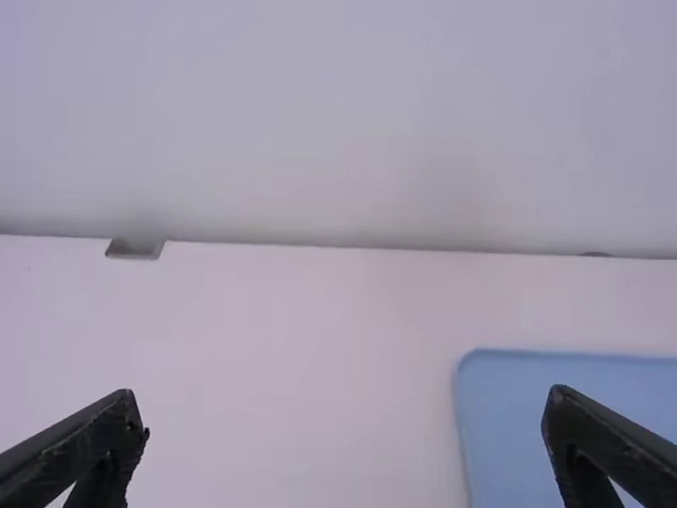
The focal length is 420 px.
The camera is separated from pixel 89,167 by 46.2 cm.
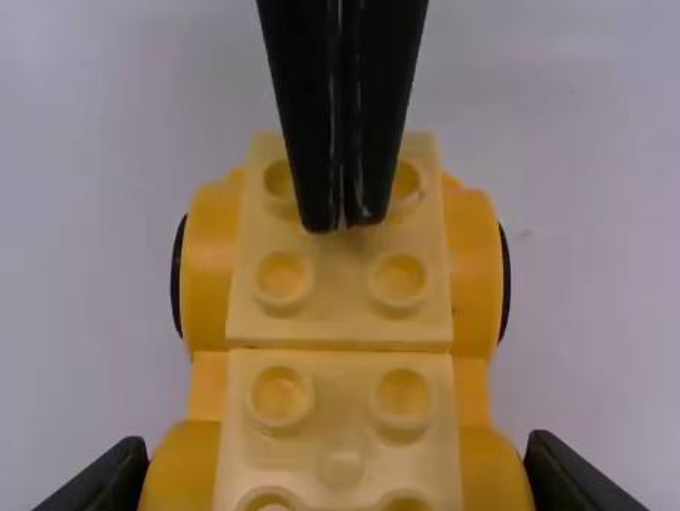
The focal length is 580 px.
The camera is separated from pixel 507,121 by 15.4 cm.
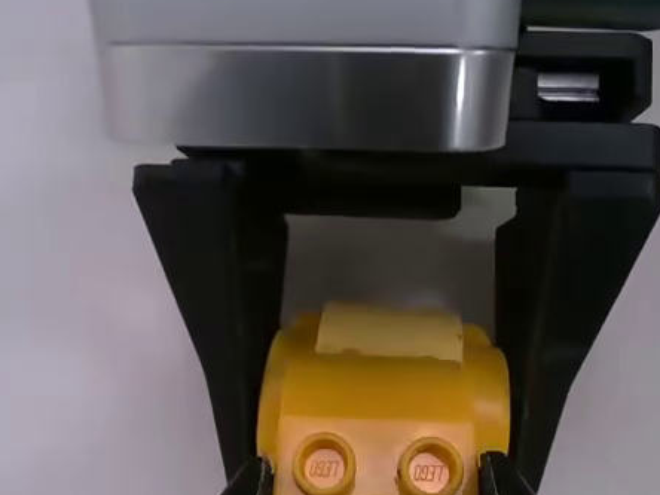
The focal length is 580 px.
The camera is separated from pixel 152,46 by 7.6 cm.
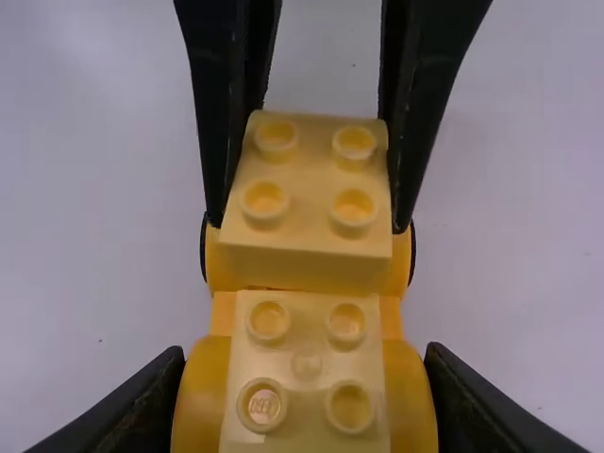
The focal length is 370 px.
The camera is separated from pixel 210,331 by 8.8 cm.
